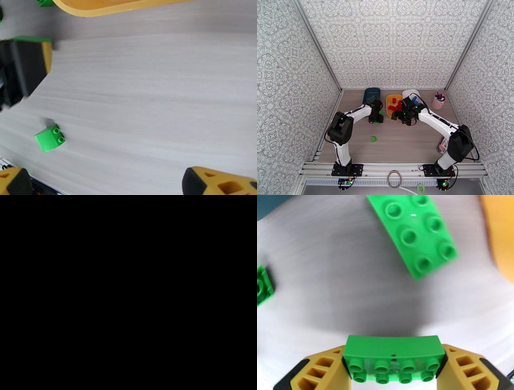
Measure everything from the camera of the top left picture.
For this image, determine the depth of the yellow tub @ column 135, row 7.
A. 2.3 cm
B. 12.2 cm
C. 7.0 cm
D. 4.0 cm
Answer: B.
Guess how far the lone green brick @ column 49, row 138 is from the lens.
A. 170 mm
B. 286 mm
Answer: B.
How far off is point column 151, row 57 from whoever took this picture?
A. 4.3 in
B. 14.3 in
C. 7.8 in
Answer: C.
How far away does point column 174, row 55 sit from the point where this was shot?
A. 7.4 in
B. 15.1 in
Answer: A.
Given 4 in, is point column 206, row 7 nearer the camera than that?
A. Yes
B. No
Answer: B.
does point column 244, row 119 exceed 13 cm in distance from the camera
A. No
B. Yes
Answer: B.
